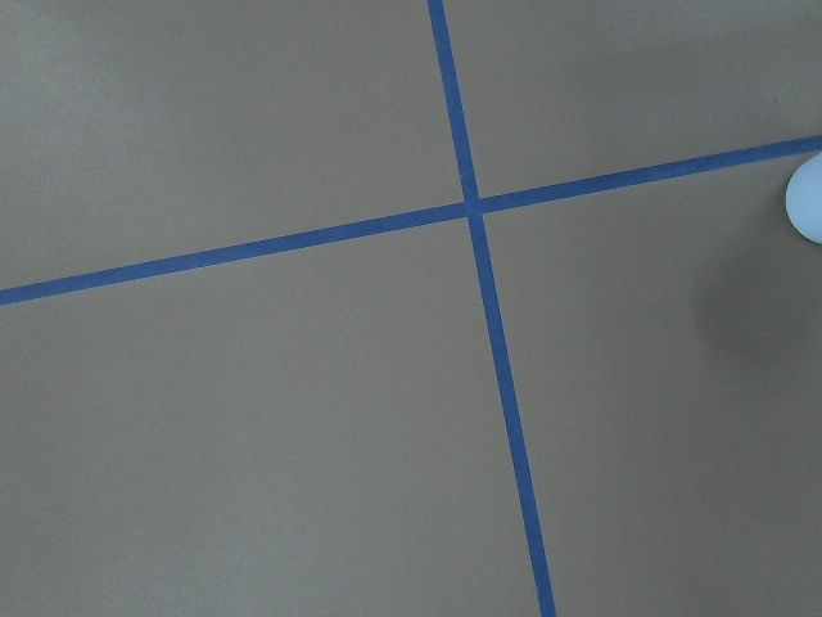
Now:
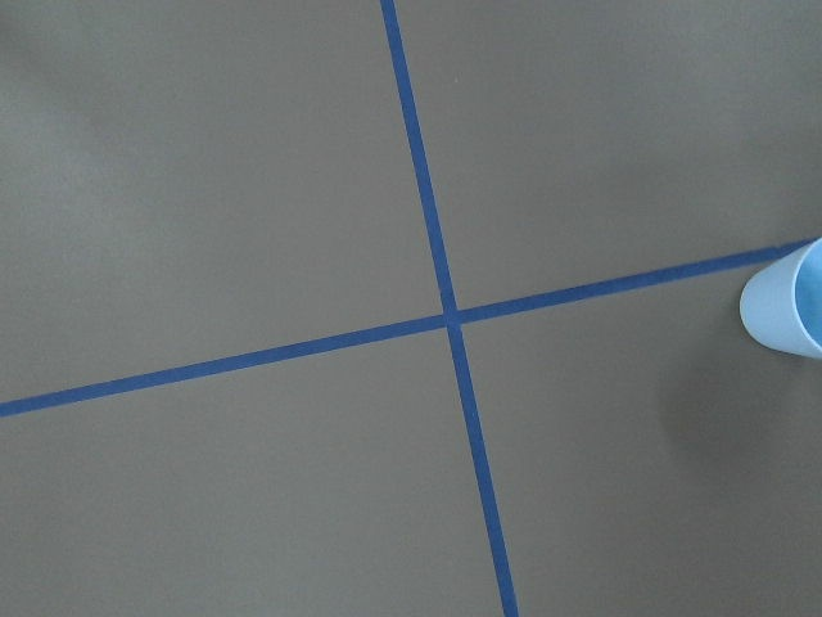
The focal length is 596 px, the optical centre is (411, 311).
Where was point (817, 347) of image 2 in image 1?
out of view
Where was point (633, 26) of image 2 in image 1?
out of view
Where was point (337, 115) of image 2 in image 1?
out of view
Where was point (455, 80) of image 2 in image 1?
out of view
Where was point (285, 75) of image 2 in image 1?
out of view
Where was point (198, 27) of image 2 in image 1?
out of view
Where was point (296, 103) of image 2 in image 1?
out of view
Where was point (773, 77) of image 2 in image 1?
out of view
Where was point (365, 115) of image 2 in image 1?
out of view
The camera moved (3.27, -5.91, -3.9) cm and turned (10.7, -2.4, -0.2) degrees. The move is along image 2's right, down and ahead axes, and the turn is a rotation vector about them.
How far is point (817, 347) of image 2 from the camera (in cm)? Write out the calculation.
Same point in image 1: out of view, so can't triangulate
Depth by eye ≈ 34.7 cm
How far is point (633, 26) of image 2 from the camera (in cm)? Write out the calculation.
Same point in image 1: out of view, so can't triangulate
Depth by eye ≈ 47.9 cm
